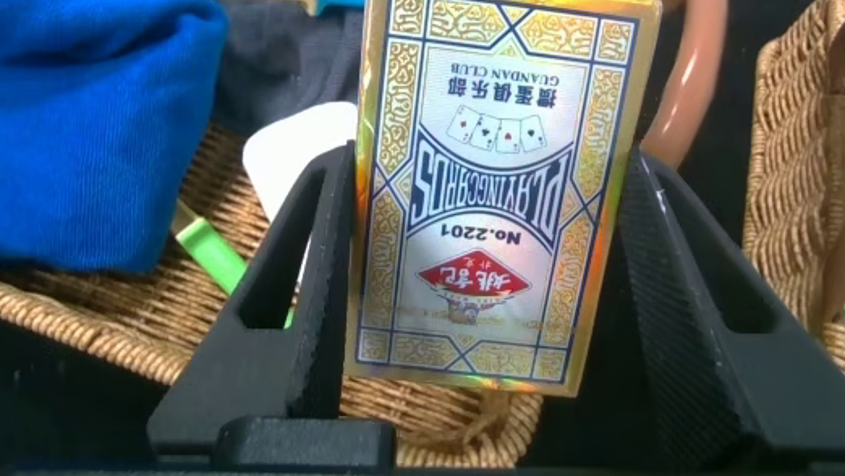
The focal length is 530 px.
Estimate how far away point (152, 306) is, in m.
0.220
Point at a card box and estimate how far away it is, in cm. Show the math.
Pixel: (489, 177)
Edges: (357, 168), (618, 193)
Span in the image = √((618 − 357)² + (193 − 168)²) = 262 px
Actual span ≈ 6.2 cm
Depth = focal length × actual span / span in the image = 530 × 6.2 / 262 = 12.5 cm
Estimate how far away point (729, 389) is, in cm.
7.9
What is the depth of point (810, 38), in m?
0.269
